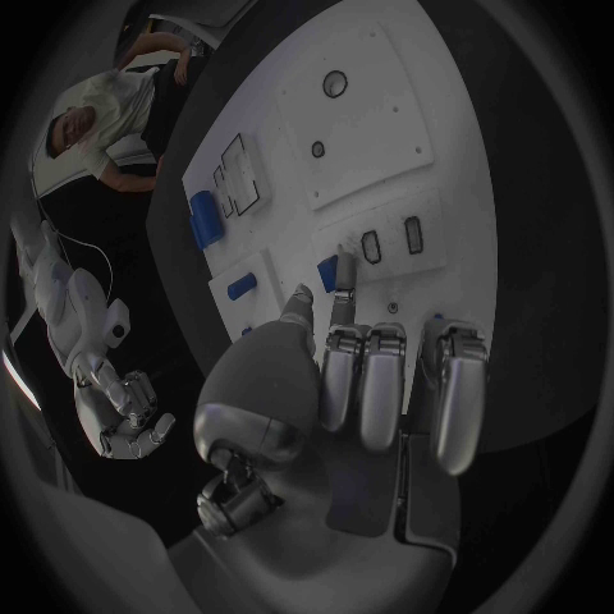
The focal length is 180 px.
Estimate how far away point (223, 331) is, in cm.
34.4
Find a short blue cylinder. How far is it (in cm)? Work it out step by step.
Location: (205, 220)
Edge pixels: (196, 194), (212, 242)
Size in the image = √((212 - 196)² + (242 - 194)²) = 51 px
Physical size ≈ 6.1 cm
Distance = focal length × physical size / size in the image = 180 × 6.1 / 51 = 21.5 cm
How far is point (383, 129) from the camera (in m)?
0.099
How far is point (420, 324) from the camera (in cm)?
15.0
